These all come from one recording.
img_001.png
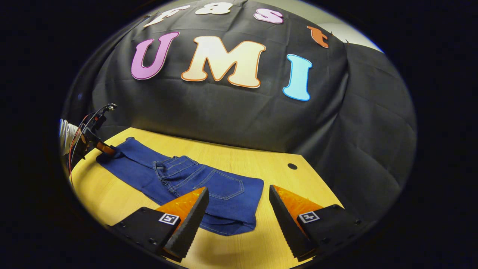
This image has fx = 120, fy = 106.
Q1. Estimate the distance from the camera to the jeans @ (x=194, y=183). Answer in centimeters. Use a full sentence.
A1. Seen from the camera, the jeans @ (x=194, y=183) lie at a depth of 29.8 cm.

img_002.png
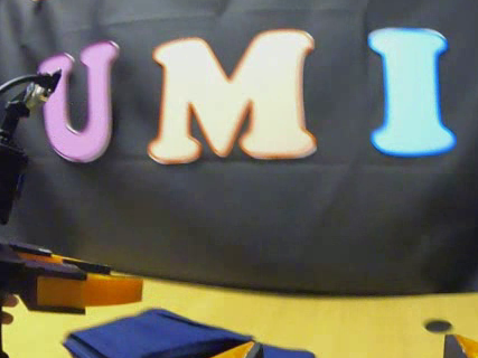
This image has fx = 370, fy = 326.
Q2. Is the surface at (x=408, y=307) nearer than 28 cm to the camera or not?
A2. no

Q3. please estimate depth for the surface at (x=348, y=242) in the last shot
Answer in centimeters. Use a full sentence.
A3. The surface at (x=348, y=242) in the last shot appears at a camera distance of 72.0 cm.

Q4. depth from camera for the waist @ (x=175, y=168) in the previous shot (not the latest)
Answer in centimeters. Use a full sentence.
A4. The camera sees the waist @ (x=175, y=168) in the previous shot (not the latest) at a depth of 31.8 cm.

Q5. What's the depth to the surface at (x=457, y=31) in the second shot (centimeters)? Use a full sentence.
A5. From where the picture was taken, the surface at (x=457, y=31) in the second shot is about 59.6 cm away.

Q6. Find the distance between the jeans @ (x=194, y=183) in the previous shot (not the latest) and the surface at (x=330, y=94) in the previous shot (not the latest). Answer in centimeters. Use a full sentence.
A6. The direct distance between the jeans @ (x=194, y=183) in the previous shot (not the latest) and the surface at (x=330, y=94) in the previous shot (not the latest) works out to 87.7 cm.

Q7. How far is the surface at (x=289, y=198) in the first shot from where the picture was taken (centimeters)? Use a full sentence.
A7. From the lens, the surface at (x=289, y=198) in the first shot is about 10.4 cm away.

